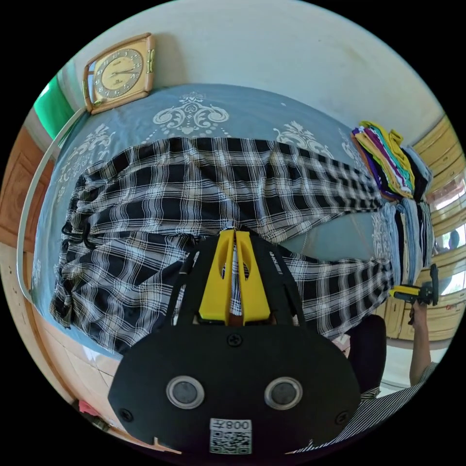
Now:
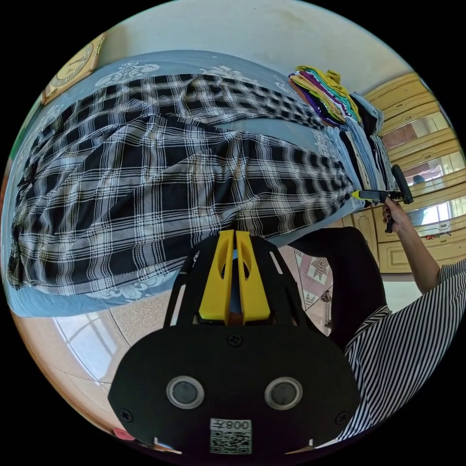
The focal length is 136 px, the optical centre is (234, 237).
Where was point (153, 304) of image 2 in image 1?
hidden
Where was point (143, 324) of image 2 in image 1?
hidden
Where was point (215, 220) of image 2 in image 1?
hidden
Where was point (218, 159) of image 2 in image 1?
hidden
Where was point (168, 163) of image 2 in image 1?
hidden
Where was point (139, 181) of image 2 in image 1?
hidden
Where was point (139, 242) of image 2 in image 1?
hidden
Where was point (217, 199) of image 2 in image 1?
hidden
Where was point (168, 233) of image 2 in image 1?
hidden
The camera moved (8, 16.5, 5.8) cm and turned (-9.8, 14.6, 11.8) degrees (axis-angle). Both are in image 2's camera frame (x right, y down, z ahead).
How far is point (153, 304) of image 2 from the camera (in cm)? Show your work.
Match in image 1: hidden, so can't triangulate
Estimated depth ≈ 58.2 cm
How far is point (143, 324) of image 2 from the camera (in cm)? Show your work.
Match in image 1: hidden, so can't triangulate
Estimated depth ≈ 53.8 cm
